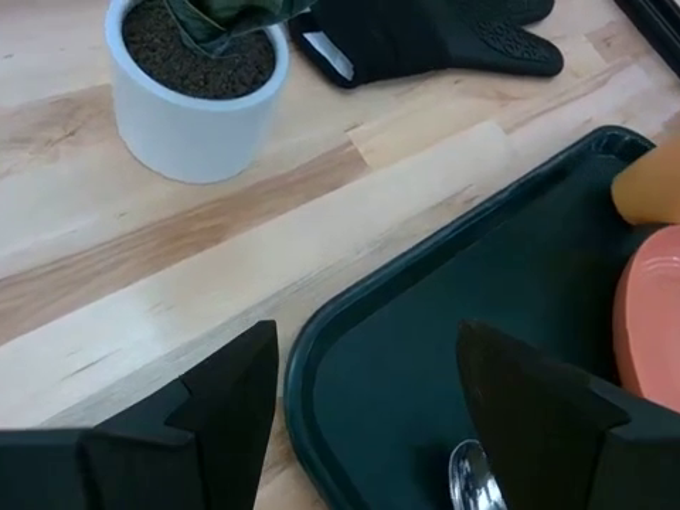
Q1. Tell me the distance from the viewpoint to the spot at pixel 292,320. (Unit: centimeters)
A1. 28.1cm

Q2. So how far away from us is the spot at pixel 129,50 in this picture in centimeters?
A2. 22.6cm

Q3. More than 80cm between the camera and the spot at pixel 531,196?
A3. No

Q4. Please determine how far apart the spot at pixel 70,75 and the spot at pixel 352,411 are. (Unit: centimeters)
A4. 27.5cm

